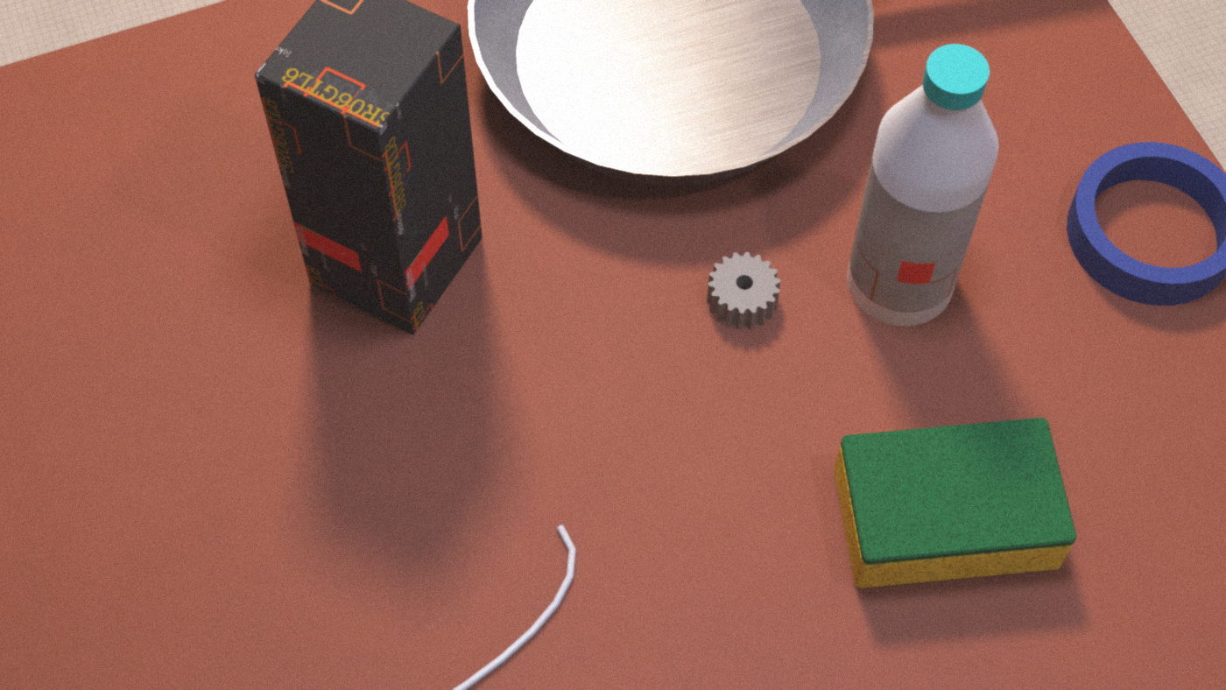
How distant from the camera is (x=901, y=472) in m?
0.932

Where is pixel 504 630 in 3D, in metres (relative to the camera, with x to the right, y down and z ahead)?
(-0.055, 0.146, 0.929)

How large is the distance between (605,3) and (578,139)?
0.106m

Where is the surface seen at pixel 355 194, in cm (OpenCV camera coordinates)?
(-12.9, -7.5, 91.2)

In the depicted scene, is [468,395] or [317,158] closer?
[317,158]

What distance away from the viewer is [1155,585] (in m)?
0.944

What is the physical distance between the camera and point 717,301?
101.2 cm

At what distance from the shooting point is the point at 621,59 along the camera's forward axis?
110.7 centimetres

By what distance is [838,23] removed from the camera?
1.100m

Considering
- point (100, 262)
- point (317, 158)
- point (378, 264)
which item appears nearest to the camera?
point (317, 158)

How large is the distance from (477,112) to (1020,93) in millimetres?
329

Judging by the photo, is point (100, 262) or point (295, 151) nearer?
point (295, 151)

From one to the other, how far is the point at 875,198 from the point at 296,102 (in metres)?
0.300

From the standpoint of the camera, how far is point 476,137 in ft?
3.551

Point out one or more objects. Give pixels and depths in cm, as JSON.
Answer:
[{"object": "sponge", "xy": [953, 503], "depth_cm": 92.4}, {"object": "box", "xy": [376, 152], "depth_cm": 86.5}]

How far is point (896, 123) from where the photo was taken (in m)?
0.905

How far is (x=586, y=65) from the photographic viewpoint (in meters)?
1.105

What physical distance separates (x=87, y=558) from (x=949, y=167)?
486 millimetres
